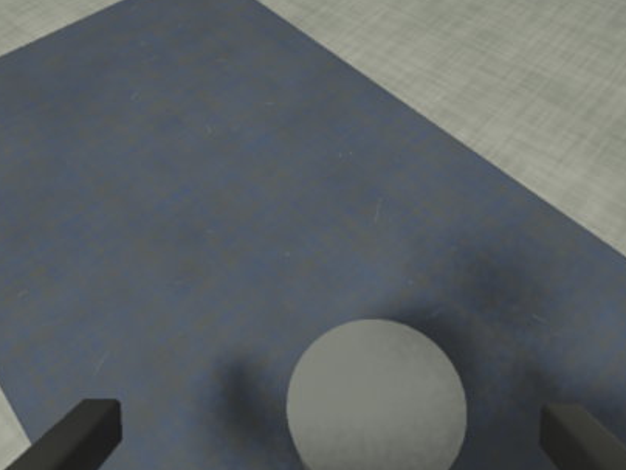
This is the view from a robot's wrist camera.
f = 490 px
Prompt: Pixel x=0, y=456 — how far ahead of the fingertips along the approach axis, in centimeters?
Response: 5.7 cm in the pointing direction.

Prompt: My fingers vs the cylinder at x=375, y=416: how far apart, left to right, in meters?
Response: I'd say 0.011 m right.

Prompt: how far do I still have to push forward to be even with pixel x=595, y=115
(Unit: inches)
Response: 6.7 in in the pointing direction.

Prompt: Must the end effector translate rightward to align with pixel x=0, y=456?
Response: No

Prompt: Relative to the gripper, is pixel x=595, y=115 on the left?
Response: No

